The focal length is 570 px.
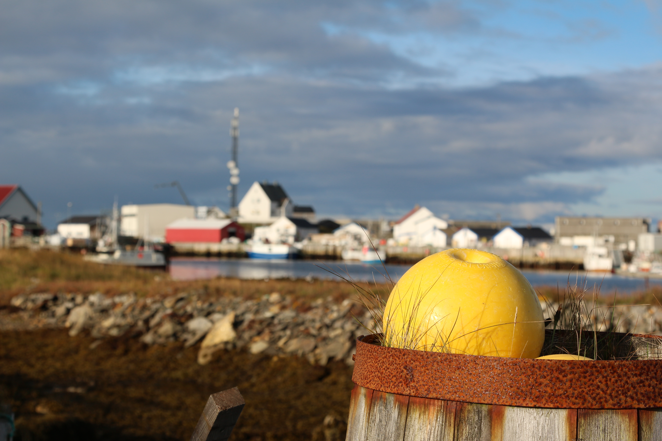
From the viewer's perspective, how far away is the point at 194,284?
2323 centimetres

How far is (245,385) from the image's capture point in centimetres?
1124

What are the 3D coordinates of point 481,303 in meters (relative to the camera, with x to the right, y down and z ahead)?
(0.47, 0.26, 1.79)

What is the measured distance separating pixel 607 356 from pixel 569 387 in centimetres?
64

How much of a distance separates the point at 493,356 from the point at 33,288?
2459 centimetres

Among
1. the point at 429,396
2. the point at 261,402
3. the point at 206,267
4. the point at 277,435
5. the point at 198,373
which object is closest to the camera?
the point at 429,396

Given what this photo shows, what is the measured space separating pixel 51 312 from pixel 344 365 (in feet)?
41.4

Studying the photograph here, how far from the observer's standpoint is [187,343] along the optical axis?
13656 mm

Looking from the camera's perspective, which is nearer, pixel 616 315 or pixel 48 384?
pixel 48 384

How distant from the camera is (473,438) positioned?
1.65 meters

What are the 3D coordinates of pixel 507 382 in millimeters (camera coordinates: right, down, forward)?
(504, 464, 1623)

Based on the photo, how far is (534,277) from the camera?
184 feet

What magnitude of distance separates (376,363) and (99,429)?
8157 millimetres

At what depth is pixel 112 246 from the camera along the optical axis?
6912cm

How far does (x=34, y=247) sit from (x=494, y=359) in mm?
49310

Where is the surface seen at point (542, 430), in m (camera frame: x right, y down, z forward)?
(0.60, 0.60, 1.63)

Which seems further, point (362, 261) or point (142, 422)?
point (362, 261)

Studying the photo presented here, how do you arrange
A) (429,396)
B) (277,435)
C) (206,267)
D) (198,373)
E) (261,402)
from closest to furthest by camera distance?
(429,396), (277,435), (261,402), (198,373), (206,267)

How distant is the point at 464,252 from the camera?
2.07m

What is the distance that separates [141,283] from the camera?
24.5m

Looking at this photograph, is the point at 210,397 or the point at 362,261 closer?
the point at 210,397

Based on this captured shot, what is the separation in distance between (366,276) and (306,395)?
2382cm

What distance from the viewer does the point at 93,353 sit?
44.6 ft
